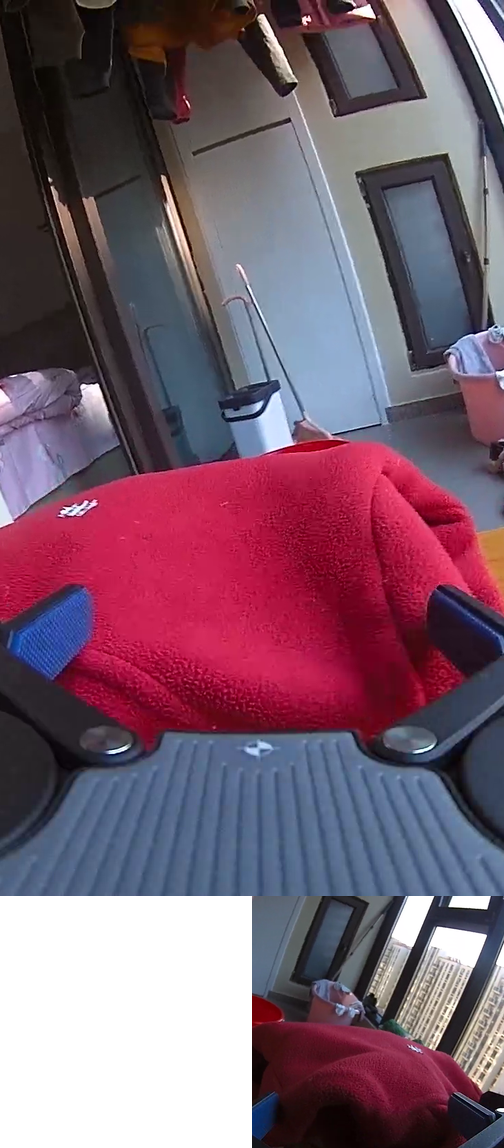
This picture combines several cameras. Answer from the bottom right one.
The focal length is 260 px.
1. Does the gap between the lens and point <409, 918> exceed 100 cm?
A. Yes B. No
A
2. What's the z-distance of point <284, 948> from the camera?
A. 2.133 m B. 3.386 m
A
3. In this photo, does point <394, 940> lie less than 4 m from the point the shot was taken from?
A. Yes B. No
A
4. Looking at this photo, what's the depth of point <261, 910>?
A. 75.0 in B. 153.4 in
A
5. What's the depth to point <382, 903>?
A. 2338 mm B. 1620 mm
A
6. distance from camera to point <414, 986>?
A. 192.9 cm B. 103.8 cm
A
